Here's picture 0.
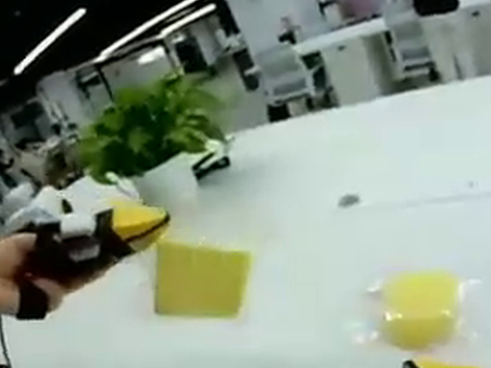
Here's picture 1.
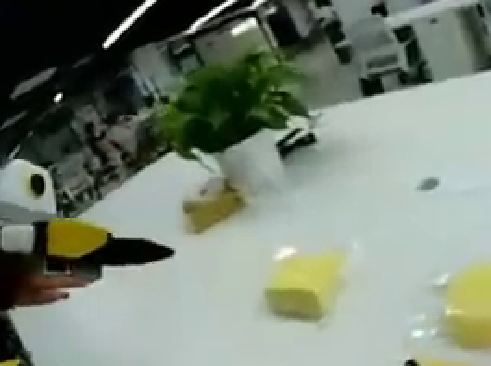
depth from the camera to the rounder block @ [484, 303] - 11 inches
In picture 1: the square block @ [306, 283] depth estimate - 18 inches
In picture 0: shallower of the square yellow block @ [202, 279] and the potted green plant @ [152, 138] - the square yellow block
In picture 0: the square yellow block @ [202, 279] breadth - 3 inches
